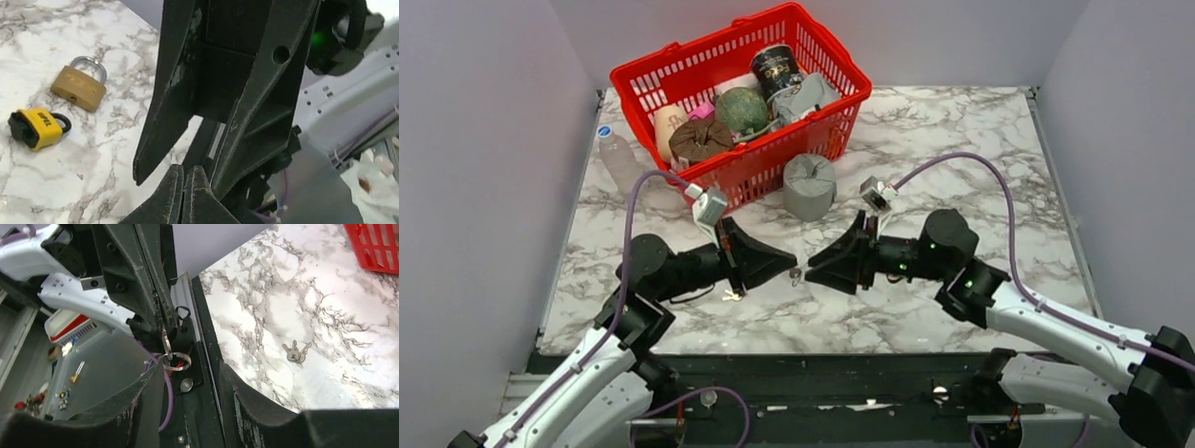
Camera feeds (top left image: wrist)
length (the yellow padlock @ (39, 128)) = 71 millimetres
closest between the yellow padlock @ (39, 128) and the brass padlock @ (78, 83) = the yellow padlock
